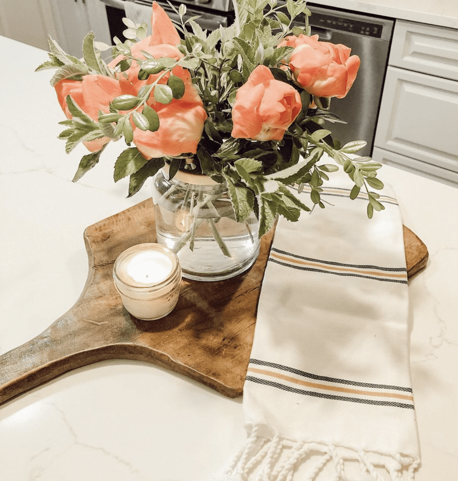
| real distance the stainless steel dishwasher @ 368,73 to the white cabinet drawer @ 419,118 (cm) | 20.2 |
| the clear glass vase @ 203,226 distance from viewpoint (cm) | 96.0 |
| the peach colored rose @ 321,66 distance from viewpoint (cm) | 80.7 |
